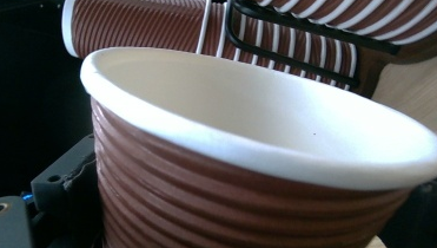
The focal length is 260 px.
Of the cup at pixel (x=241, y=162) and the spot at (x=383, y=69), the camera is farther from the spot at (x=383, y=69).
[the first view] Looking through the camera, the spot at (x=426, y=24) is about 15.5 cm away.
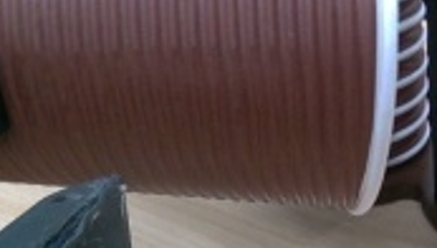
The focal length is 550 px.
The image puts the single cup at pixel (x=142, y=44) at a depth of 12.1 cm.
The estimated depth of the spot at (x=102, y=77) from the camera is 12.5 cm.
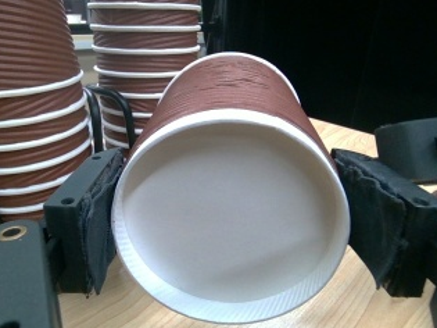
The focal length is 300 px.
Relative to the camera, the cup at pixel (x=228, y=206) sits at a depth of 8.6 cm.
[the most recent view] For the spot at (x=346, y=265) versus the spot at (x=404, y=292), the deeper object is the spot at (x=346, y=265).
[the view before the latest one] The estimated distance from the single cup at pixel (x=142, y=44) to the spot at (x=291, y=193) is 4.8 cm.
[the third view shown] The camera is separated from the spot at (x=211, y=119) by 7.5 cm.
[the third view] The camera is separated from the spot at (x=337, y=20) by 124.4 cm.
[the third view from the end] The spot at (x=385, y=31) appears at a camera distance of 16.6 cm.
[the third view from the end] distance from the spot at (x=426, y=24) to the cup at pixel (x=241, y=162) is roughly 17.6 cm
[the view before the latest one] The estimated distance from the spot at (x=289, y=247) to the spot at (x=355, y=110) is 15.6 cm.
